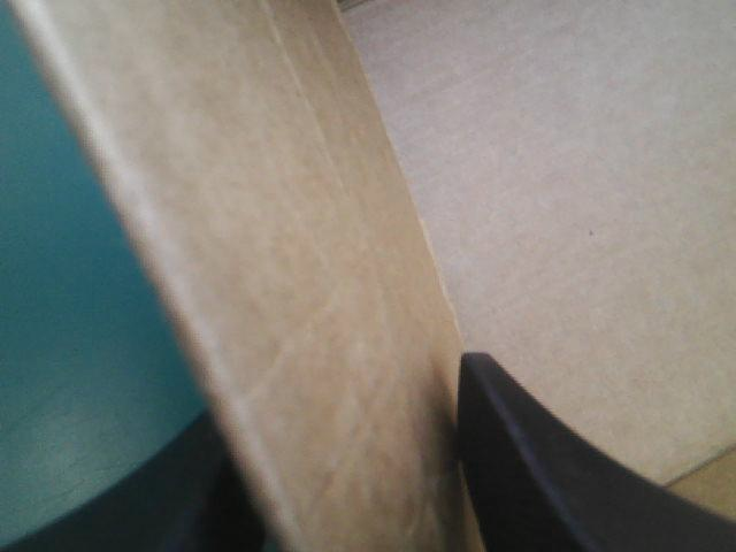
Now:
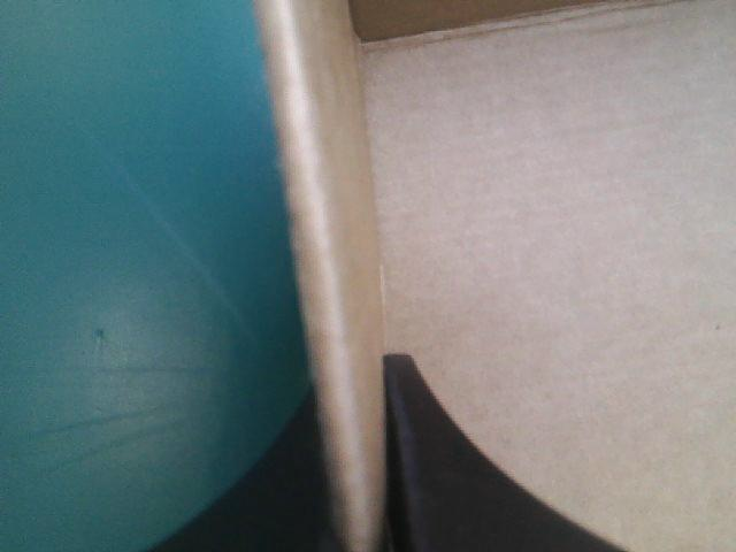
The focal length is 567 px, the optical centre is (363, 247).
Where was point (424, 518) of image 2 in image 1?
on the gripper
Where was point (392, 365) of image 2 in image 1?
on the gripper
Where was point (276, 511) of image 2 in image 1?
on the gripper
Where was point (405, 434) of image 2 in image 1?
on the gripper
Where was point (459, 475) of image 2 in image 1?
on the gripper
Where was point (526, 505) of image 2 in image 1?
on the gripper
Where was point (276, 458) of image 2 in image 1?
on the gripper
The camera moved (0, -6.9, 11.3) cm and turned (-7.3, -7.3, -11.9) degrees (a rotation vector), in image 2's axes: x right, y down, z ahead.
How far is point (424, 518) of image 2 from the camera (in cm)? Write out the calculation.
In image 1: it moves with the camera, so can't triangulate
Depth by eye ≈ 6.4 cm
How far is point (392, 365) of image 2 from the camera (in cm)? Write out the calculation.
In image 1: it moves with the camera, so can't triangulate
Depth by eye ≈ 11.0 cm
